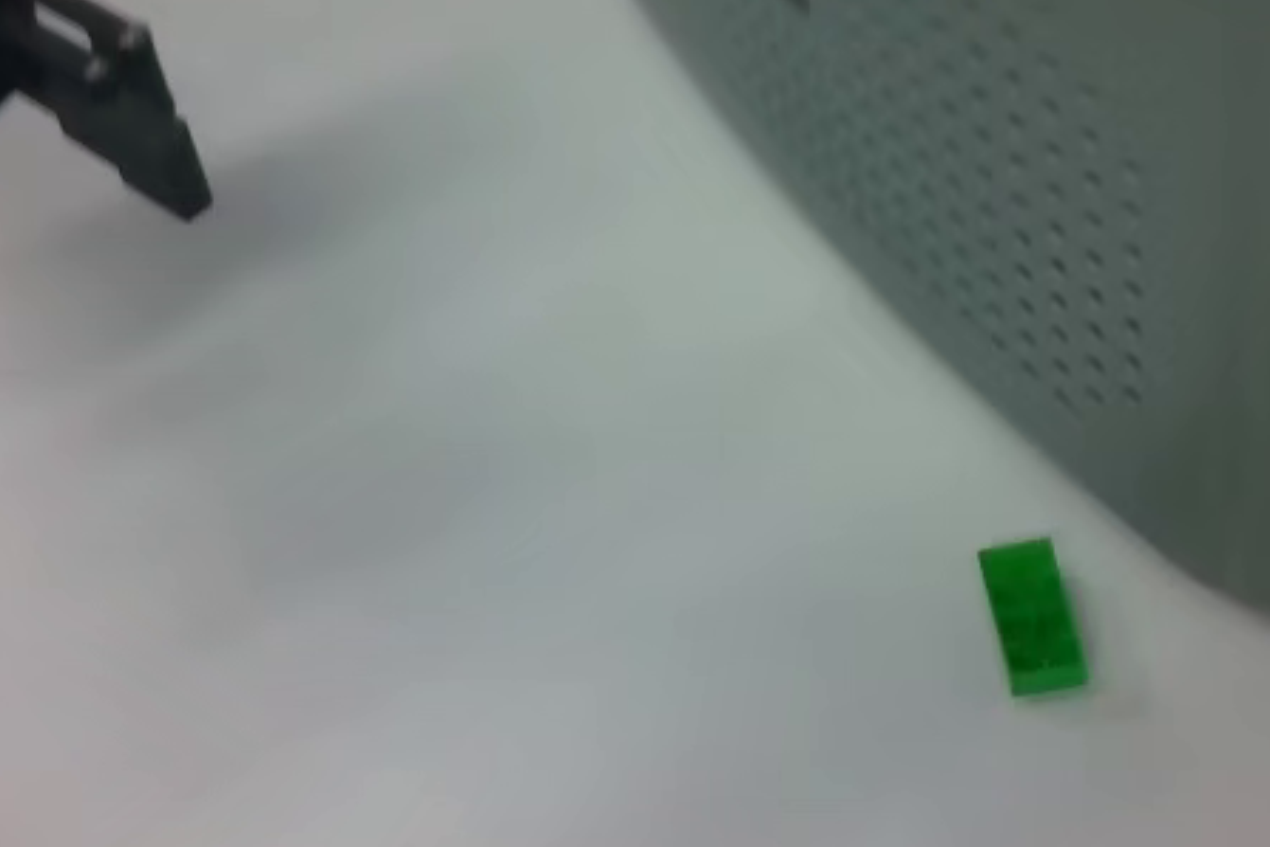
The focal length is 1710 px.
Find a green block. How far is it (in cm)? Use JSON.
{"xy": [1041, 643], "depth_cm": 36.2}
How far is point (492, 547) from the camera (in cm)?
41.4
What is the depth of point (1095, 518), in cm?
38.3
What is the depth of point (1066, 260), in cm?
32.6
